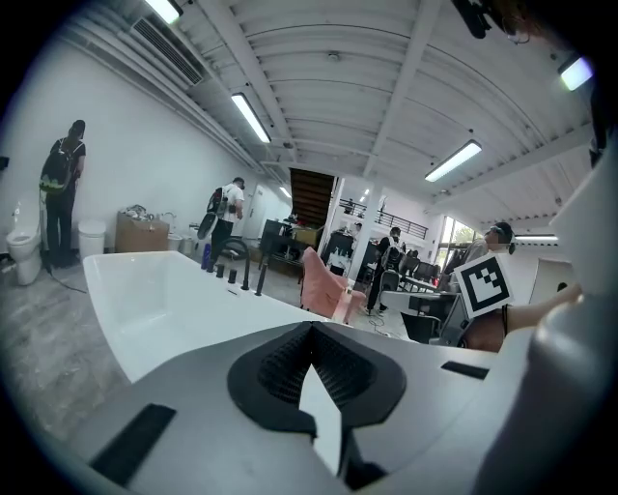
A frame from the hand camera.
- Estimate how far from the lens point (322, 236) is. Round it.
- Approx. 3.7 meters.
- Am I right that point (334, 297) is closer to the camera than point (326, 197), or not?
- Yes.
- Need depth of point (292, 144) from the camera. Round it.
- Approx. 2.5 meters.
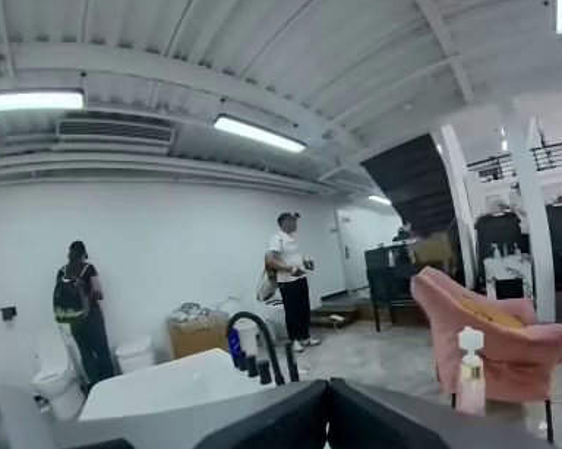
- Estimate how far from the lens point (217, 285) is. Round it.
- Approx. 3.2 meters.
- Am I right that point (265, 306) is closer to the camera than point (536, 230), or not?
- No.
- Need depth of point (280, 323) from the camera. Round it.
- Approx. 3.0 meters.
